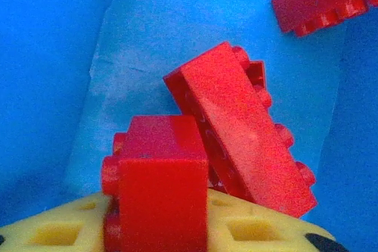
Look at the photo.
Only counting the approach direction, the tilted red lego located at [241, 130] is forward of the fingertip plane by 1.3 centimetres.
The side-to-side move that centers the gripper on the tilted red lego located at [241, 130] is 2.9 centimetres right.
